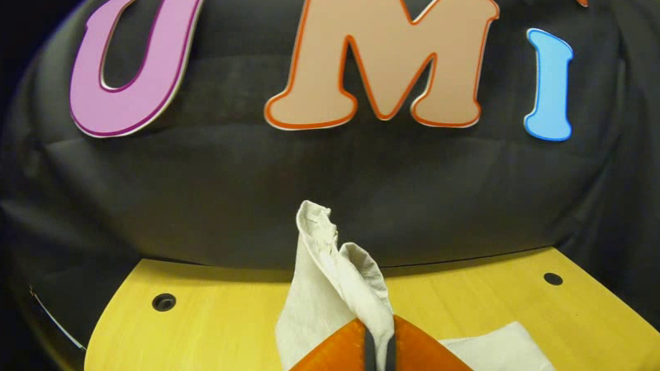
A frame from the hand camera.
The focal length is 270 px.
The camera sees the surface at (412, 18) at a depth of 10.5 in.
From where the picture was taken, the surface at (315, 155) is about 13.7 in away.
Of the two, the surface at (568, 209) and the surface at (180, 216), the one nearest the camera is the surface at (180, 216).
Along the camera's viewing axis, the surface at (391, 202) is 15.6 in out.
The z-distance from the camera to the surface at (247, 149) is 13.0 in.
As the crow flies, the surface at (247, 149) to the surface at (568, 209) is 27.8 in.
